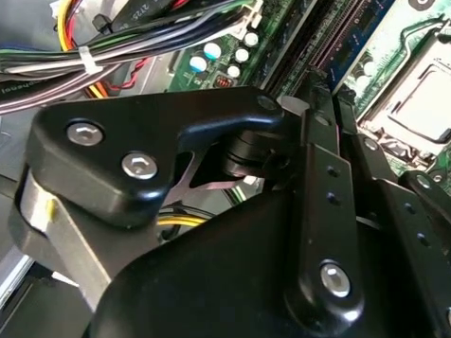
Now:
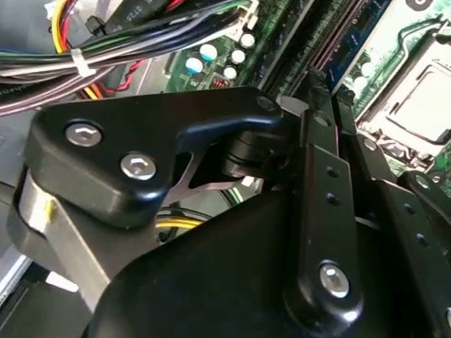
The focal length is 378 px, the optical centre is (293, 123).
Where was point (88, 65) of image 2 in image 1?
[95, 62]
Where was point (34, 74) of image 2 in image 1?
[42, 71]
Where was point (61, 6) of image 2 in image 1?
[66, 4]
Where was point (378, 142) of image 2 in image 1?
[380, 141]
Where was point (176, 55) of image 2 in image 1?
[180, 53]
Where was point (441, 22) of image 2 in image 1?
[443, 21]
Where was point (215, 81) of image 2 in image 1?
[219, 80]
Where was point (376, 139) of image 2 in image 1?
[378, 138]
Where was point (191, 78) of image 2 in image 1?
[195, 76]
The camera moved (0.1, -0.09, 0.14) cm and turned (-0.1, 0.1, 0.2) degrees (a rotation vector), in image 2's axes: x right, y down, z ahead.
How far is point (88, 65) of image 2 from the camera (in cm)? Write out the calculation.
Match in image 1: (95, 62)
Lens distortion: small
Without the rotation = (95, 62) rotated by (0.1, -0.1, -0.2) degrees = (94, 62)
Parallax in x = 94 - 88 = 6 px, too small to triangulate
Estimated depth ~ 10.6 cm
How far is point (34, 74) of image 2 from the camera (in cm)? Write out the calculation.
Match in image 1: (42, 71)
Lens distortion: small
Without the rotation = (42, 71) rotated by (0.1, -0.1, -0.2) degrees = (41, 71)
Parallax in x = 41 - 34 = 7 px, too small to triangulate
Estimated depth ~ 10.4 cm
